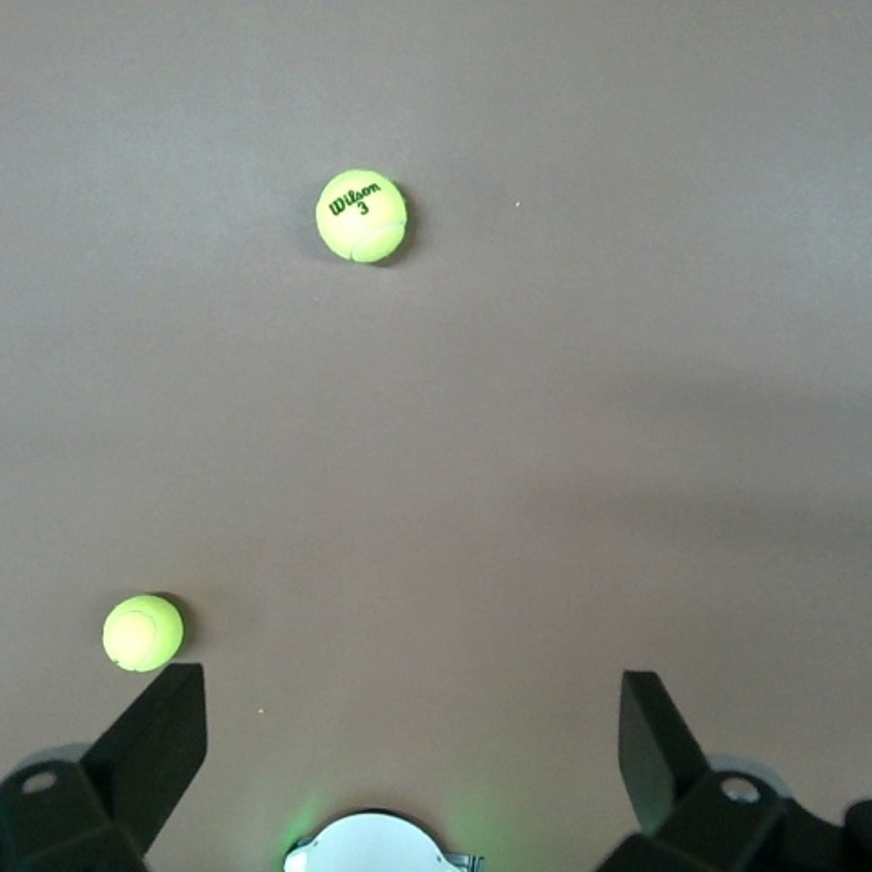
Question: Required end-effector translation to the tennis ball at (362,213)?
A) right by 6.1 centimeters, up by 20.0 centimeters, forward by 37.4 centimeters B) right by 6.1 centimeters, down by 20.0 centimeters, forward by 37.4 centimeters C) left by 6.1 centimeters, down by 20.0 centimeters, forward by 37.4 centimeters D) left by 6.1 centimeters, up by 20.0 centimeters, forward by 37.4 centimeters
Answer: D

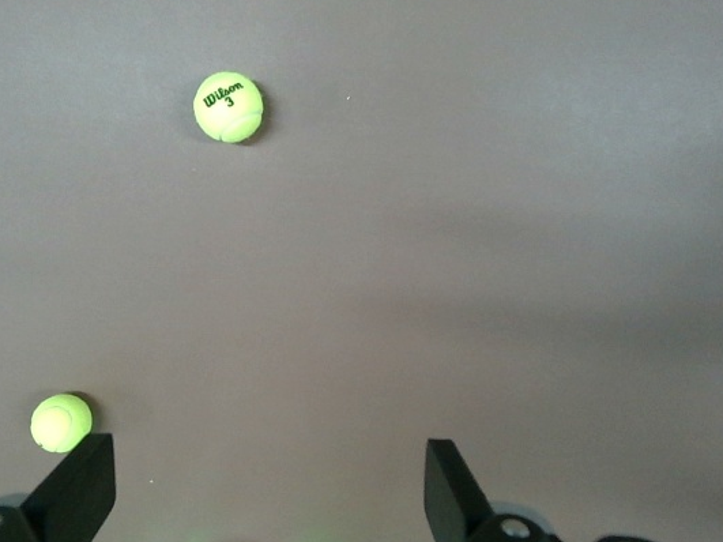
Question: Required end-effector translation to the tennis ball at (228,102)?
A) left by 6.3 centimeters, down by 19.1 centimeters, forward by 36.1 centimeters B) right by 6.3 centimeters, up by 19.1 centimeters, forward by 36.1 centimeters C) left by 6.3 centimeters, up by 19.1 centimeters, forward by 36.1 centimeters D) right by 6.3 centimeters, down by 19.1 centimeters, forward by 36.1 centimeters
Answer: C

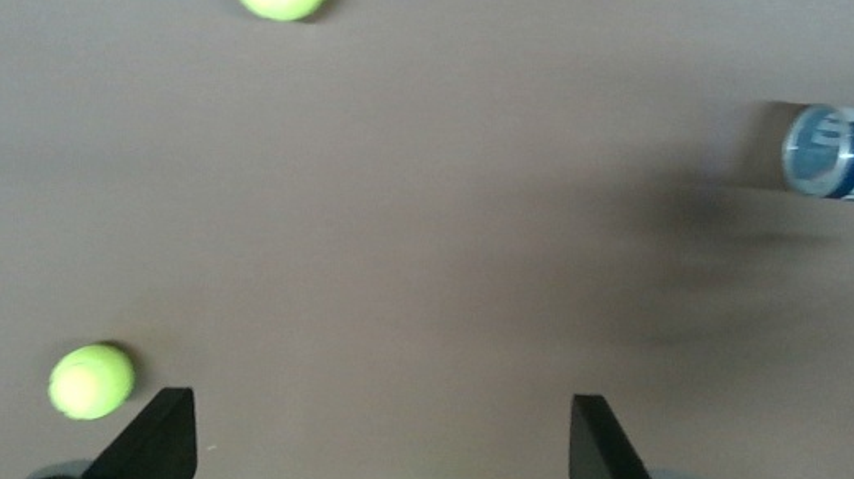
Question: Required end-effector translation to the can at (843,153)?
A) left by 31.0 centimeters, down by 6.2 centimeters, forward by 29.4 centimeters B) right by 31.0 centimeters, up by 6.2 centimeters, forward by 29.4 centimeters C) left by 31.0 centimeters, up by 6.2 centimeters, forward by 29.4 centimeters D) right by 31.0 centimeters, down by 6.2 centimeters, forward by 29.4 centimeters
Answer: B

